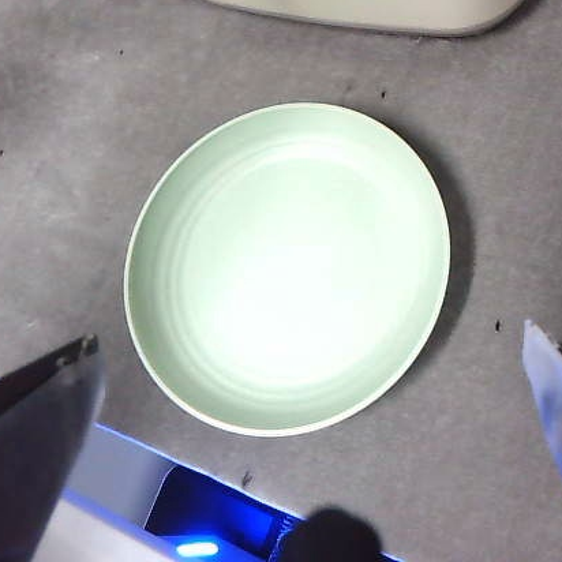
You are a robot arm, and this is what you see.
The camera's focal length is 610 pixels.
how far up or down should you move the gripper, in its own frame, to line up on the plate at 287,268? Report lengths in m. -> Go 0.083 metres down.
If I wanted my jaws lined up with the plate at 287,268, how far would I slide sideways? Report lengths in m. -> That's 0.020 metres left.
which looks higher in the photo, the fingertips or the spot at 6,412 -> In the photo, the fingertips appear higher than the spot at 6,412.
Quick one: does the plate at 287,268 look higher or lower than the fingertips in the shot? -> In the shot, the plate at 287,268 appears higher than the fingertips.
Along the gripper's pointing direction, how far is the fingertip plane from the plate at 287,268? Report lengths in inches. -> 8.9 inches forward.
